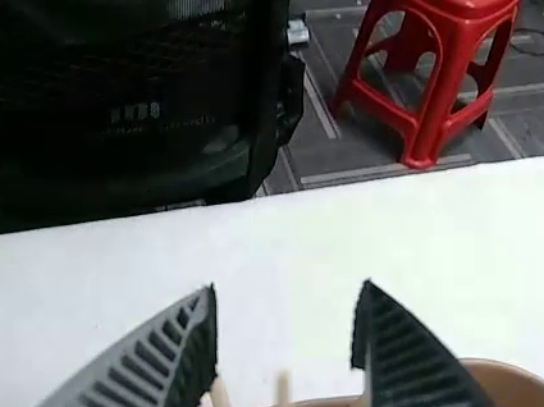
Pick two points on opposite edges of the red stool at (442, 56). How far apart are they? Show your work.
Physical size ≈ 37.7 cm
Opposite edges: (361, 25), (494, 76)
Size in pixels = √((494 - 361)² + (76 - 25)²) = 142 px
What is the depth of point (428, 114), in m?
1.391
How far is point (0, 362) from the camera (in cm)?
32.9
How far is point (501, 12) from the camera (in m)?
1.267
